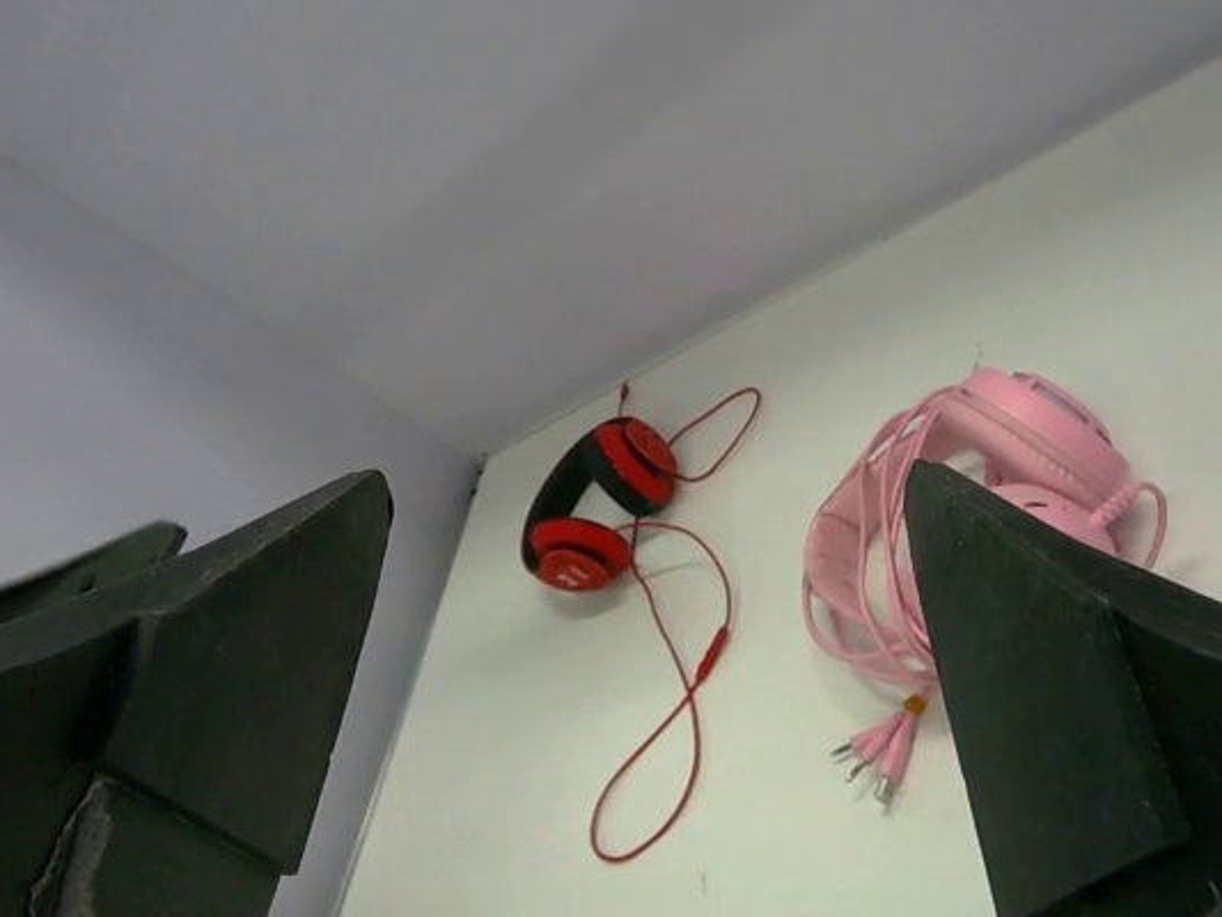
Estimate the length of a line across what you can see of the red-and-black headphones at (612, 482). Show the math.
Real size ≈ 15.7 cm
Opposite edges: (549, 583), (649, 426)
Size in pixels = √((649 - 549)² + (583 - 426)²) = 186 px
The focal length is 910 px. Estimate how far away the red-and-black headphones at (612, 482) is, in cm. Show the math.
Depth = focal length · real size / size in pixels = 910 · 15.7 / 186 = 76.8 cm
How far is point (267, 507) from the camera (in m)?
0.960
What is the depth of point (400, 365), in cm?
106.2
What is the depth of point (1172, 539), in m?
0.472
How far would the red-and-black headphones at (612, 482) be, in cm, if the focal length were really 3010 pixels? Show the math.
Depth = focal length · real size / size in pixels = 3010 · 15.7 / 186 = 254.1 cm
